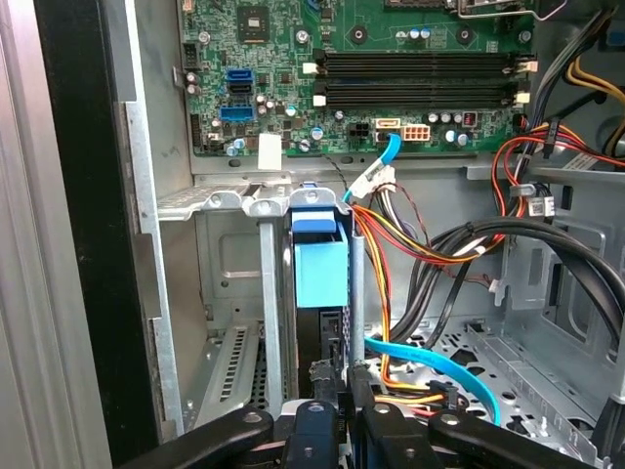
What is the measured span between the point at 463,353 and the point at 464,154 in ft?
0.510

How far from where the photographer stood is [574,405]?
0.234m

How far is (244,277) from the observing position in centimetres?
31.9

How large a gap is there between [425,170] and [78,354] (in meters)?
0.329

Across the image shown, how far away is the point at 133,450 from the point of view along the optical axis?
150mm

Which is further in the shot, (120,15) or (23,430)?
(23,430)

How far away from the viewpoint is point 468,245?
0.871 feet

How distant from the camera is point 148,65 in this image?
0.200m

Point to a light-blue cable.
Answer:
(439, 362)

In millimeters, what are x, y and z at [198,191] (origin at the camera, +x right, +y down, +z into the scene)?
(-71, -30, 242)

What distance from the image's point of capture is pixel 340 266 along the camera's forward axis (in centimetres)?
15.7

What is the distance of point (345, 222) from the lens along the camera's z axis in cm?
16.1

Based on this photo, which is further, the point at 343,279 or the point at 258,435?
the point at 343,279

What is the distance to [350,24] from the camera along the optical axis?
0.877 feet

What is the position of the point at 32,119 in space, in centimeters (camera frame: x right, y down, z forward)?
(-20.8, -8.9, 28.5)

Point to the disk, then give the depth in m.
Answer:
[321, 262], 0.156 m

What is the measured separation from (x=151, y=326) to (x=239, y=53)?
202mm

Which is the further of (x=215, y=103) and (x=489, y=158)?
(x=489, y=158)
